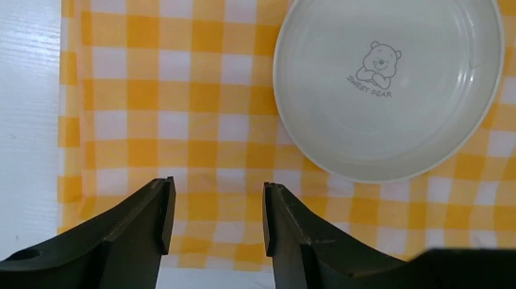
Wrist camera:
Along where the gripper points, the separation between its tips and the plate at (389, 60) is 18.4 cm.
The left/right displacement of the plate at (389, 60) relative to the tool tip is 14.3 cm right.
